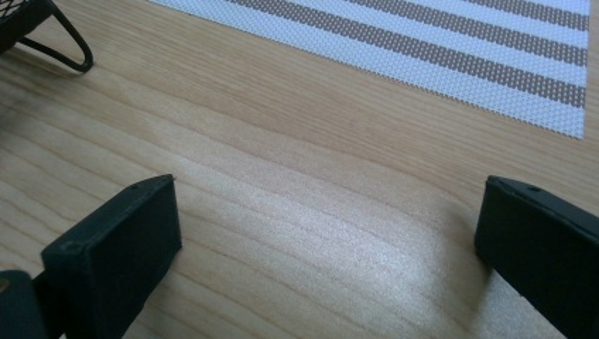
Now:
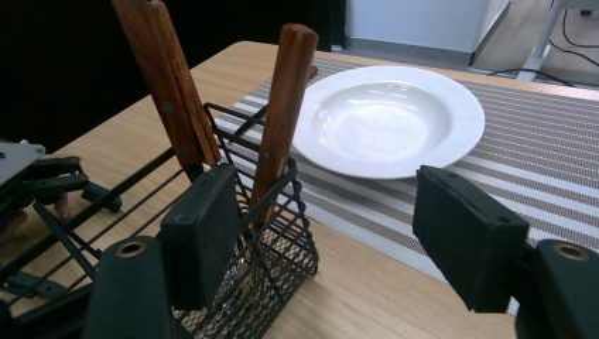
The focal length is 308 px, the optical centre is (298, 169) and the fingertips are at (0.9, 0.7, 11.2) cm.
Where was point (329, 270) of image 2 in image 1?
[119, 59]
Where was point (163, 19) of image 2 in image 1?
out of view
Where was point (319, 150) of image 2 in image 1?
out of view
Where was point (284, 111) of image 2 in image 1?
out of view
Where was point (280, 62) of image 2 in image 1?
out of view
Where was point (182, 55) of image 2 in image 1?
out of view
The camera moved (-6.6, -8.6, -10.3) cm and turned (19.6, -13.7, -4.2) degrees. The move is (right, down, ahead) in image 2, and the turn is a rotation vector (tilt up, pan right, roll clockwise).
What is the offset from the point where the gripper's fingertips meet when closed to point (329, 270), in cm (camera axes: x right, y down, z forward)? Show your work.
Match in image 1: (119, 59)
Lens distortion: small
With the camera's turn undone = (119, 59) rotated by (-19.6, 13.7, 4.2) degrees = (218, 166)
Parallax in x = 218 - 329 = -111 px
Pixels from centre = 218 - 298 = -80 px
Depth = (focal length * move right - pixels from centre * move ahead) / parallax = (308 * (-6.6) - (-80) * (-10.3)) / (-111) = (-2032.8 - 824) / (-111) = -2856.8 / (-111) = 25.7 cm
Right of the camera = (x - centre x) * depth / focal length = (329 - 298) * 25.7 / 308 = 2.6 cm
Down from the camera = (y - centre y) * depth / focal length = (270 - 169) * 25.7 / 308 = 8.4 cm
Offset = (right, down, depth) - fingertips = (2.6, 8.4, 25.7) - (0.9, 0.7, 11.2) = (1.7, 7.7, 14.5) cm
Would closing now pinch that exact spot? no
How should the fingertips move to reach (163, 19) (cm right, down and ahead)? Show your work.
Match in image 1: out of view, so can't triangulate
Depth ~ 17.2 cm
Right of the camera ~ -7.7 cm
Down from the camera ~ -8.5 cm
Offset = (right, down, depth) - fingertips = (-7.7, -8.5, 17.2) - (0.9, 0.7, 11.2) = (-8.6, -9.2, 6.0) cm
Would closing now pinch that exact spot? no
